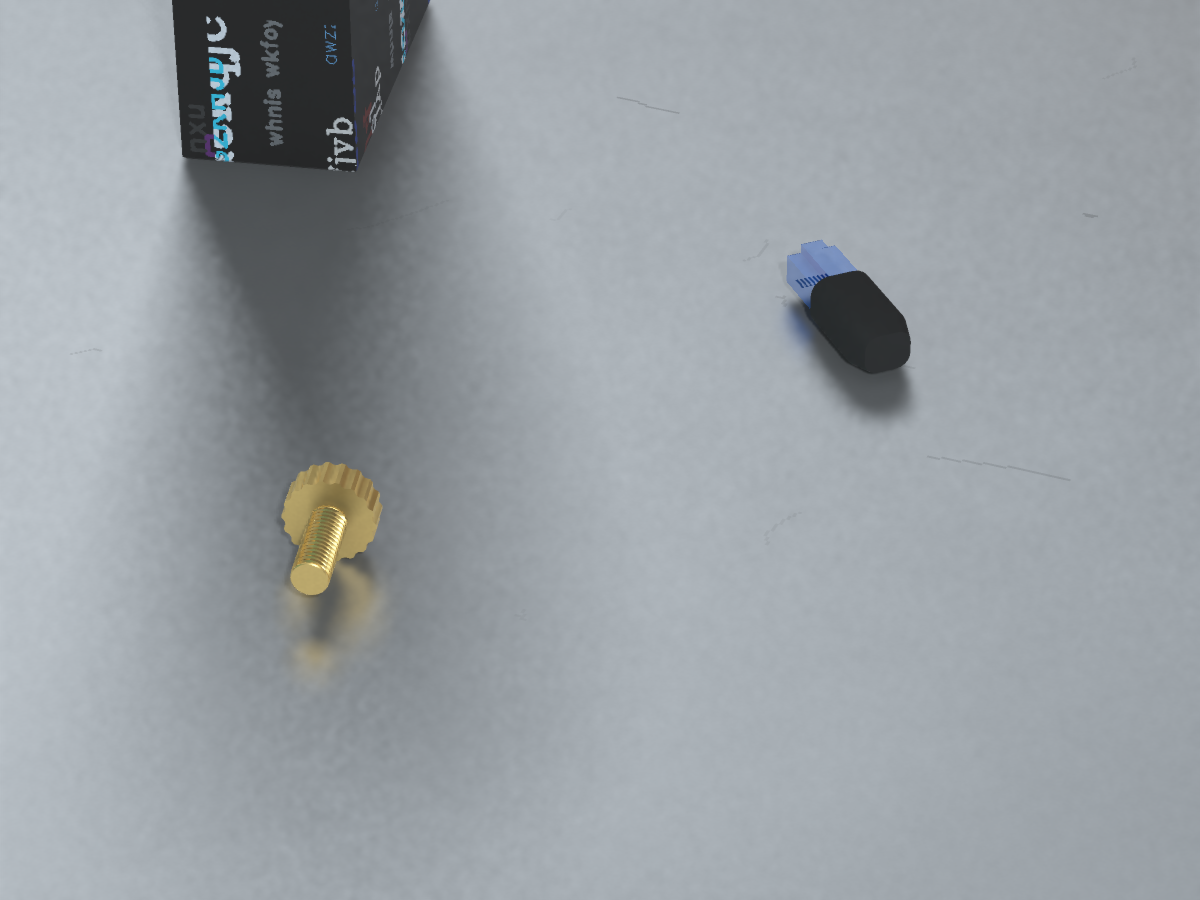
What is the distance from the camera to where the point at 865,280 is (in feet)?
3.164

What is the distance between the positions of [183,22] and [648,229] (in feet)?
0.380

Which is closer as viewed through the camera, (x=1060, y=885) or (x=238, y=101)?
(x=1060, y=885)

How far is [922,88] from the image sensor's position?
1.060 m

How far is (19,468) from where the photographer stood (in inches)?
36.51

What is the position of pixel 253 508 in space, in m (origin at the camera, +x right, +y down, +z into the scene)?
(-0.071, 0.012, 0.915)

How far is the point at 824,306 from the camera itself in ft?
3.153

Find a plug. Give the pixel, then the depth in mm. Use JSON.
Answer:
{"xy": [849, 308], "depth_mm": 955}

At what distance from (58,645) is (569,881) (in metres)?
0.125

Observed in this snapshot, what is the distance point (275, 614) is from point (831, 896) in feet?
0.453

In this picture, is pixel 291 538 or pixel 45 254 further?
pixel 45 254

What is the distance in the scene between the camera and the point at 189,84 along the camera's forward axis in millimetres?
1022

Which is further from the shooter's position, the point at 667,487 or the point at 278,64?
the point at 278,64

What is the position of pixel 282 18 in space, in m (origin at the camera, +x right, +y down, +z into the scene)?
(-0.072, -0.097, 1.008)

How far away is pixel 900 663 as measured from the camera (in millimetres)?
869

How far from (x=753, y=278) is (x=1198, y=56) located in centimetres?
14.9

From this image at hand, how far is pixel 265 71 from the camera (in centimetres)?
101.7

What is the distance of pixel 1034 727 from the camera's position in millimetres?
851
